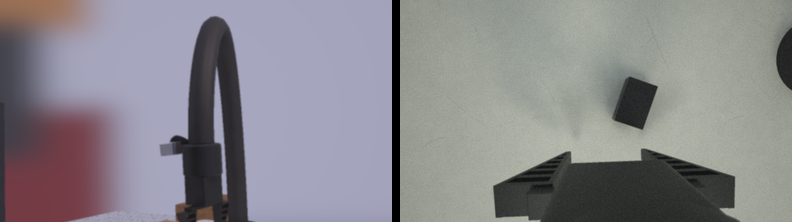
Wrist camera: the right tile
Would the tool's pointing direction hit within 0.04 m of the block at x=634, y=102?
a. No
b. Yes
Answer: a
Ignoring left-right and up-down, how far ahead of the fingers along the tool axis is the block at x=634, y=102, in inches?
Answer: 0.4 in
